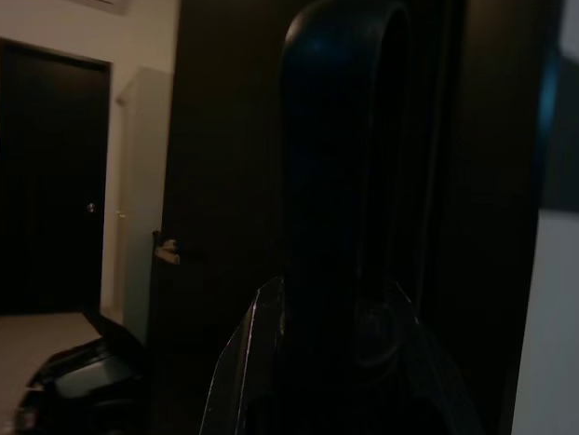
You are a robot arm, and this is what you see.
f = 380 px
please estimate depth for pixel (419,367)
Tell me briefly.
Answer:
2.6 inches from the camera.
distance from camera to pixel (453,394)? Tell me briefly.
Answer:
2.6 inches from the camera.
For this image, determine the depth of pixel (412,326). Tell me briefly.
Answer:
About 2.8 inches from the camera.
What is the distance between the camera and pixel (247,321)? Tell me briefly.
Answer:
2.9 inches or so.
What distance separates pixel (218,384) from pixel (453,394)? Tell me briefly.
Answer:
Close to 1.6 inches.
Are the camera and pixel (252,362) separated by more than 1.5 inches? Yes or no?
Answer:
Yes
